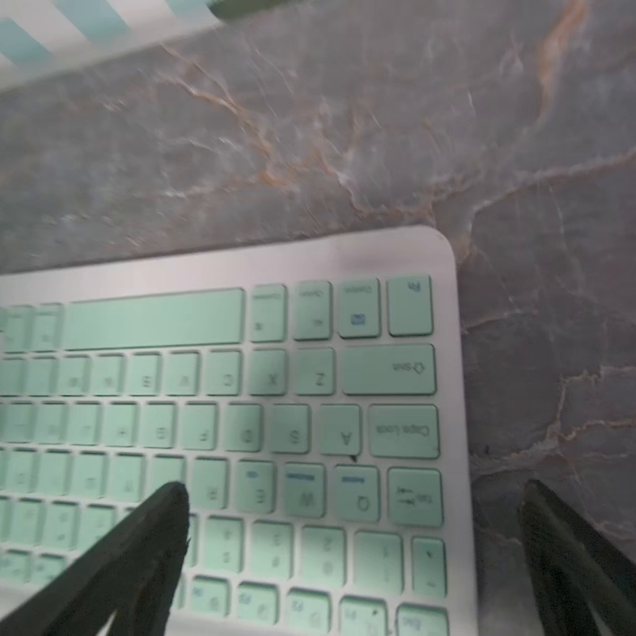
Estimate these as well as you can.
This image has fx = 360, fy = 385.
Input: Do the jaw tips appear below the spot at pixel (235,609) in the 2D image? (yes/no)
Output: No
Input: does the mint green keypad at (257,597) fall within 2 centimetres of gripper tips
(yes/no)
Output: No
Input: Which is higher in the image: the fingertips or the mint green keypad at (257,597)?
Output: The fingertips
